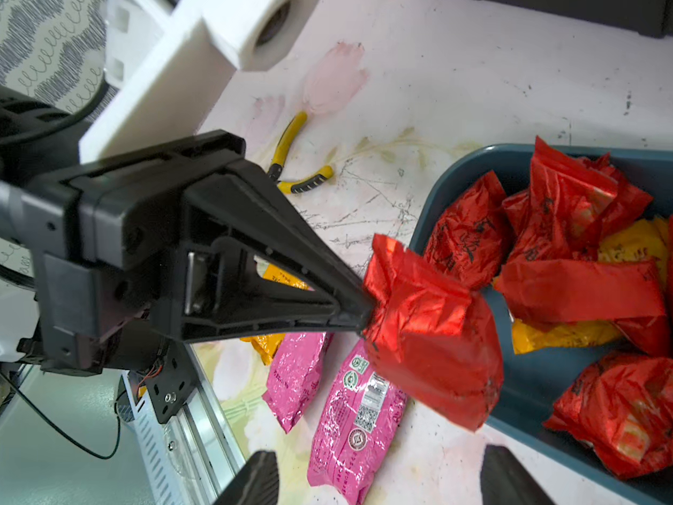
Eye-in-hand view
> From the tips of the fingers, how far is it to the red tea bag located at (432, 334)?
about 4.8 centimetres
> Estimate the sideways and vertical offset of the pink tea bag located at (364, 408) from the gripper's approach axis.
left by 1.0 centimetres; down by 14.3 centimetres
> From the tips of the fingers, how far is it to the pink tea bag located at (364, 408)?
about 20.8 centimetres
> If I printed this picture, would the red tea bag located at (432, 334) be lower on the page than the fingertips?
no
